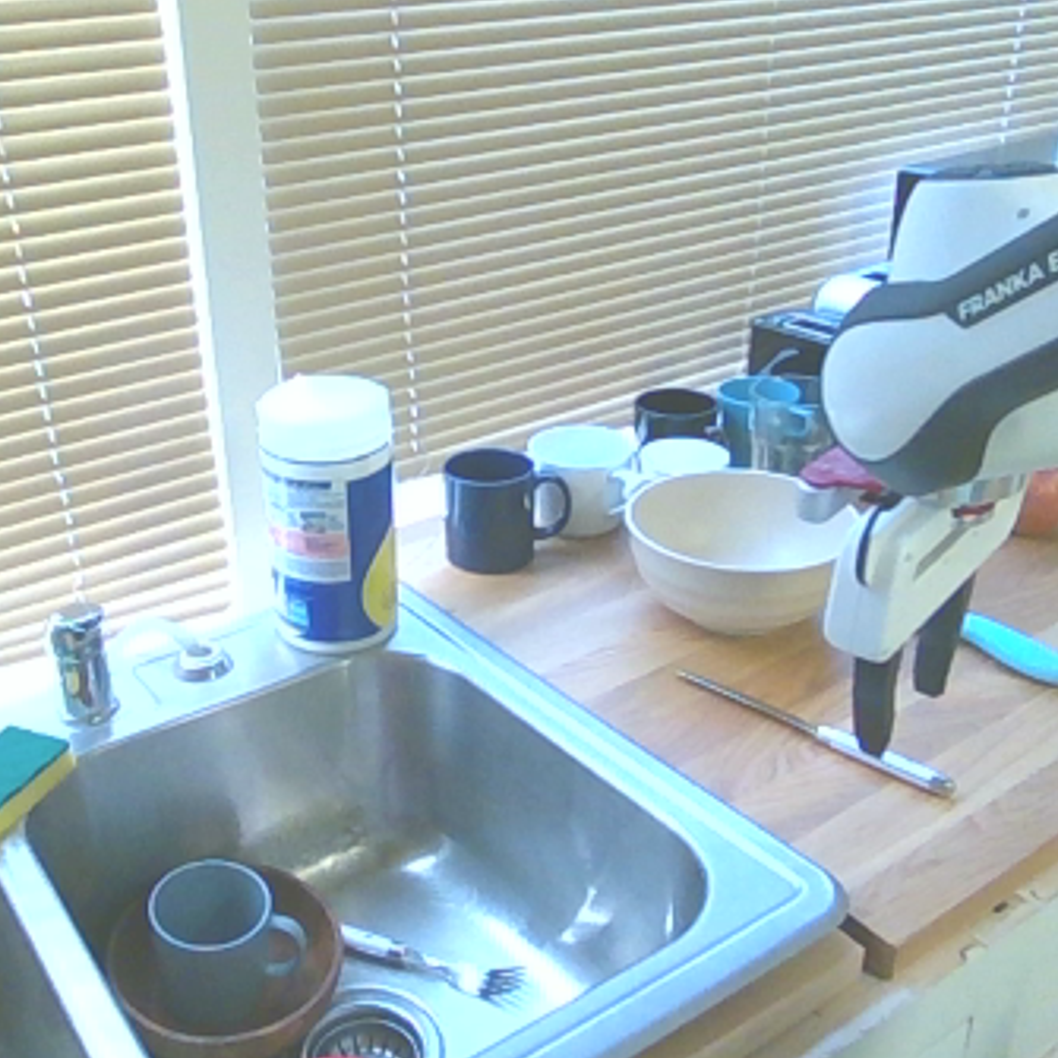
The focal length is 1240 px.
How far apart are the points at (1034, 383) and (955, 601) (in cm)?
32.8
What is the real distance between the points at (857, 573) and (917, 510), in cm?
5.9
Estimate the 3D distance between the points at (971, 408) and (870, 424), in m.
0.050
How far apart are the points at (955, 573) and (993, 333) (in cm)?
27.2
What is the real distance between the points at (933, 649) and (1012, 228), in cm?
30.6
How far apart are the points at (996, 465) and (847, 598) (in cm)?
14.0
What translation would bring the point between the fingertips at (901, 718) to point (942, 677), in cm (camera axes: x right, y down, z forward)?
3.3, -2.4, 1.4
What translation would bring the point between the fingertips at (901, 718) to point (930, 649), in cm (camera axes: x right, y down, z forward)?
2.4, -4.3, 1.3
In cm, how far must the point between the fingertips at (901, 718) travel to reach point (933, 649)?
5.1
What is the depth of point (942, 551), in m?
0.718
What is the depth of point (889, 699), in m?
0.733
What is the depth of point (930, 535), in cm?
68.5
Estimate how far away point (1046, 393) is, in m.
0.503
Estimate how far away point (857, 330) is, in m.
0.579
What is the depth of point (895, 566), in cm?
66.3
